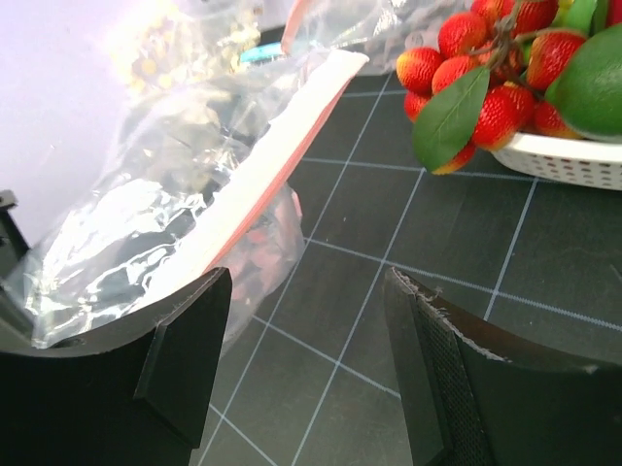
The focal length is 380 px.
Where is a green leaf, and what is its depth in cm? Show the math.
Pixel: (452, 116)
Opposite edges: (417, 156), (488, 78)
Span in the image = √((488 - 417)² + (156 - 78)²) = 105 px
Real span ≈ 7.1 cm
Distance = focal length · real span / span in the image = 380 · 7.1 / 105 = 25.7 cm
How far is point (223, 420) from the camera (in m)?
0.403
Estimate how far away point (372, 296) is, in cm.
36.9
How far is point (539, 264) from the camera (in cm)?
29.7
